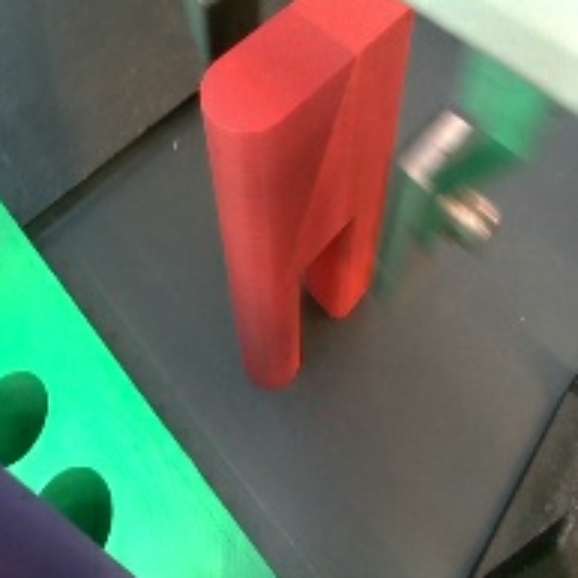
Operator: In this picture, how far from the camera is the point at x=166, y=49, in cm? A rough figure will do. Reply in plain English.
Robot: From where the picture was taken, the point at x=166, y=49 is about 24 cm away.
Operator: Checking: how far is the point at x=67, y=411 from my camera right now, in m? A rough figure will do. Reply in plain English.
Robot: Along the camera's viewing axis, the point at x=67, y=411 is 0.13 m out.
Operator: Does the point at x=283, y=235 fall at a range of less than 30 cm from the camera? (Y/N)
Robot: Y
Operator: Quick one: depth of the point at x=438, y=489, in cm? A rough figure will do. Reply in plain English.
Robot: From the lens, the point at x=438, y=489 is about 17 cm away.
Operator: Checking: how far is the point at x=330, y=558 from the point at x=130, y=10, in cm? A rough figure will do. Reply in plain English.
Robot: distance from the point at x=330, y=558 to the point at x=130, y=10 is roughly 21 cm
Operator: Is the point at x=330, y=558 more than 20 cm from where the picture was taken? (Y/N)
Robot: N
